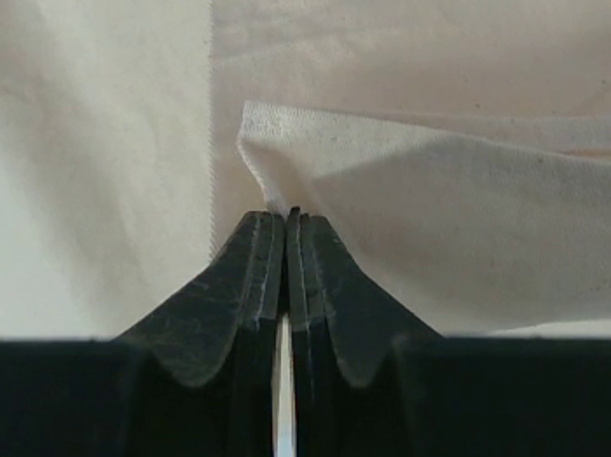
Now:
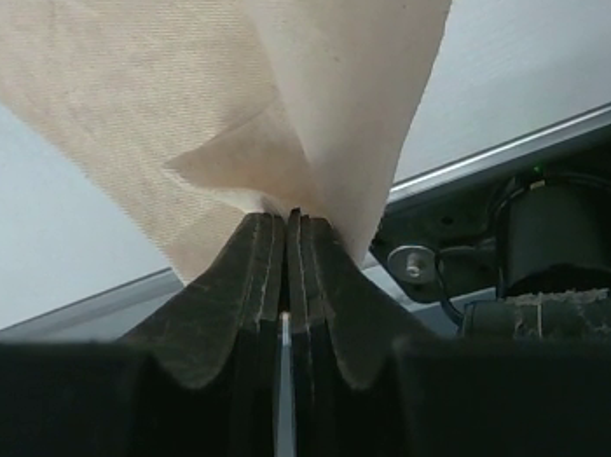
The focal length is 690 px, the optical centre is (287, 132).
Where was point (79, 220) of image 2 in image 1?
out of view
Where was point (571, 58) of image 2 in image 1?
out of view
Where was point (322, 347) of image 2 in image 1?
on the gripper
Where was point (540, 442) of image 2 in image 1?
on the gripper
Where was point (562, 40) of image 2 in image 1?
out of view
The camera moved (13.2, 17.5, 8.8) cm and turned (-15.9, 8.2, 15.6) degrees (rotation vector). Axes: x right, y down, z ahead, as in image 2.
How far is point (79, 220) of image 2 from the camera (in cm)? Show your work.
Match in image 1: out of view, so can't triangulate
Depth ≈ 41.8 cm
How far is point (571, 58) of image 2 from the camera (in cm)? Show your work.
Match in image 1: out of view, so can't triangulate
Depth ≈ 28.0 cm
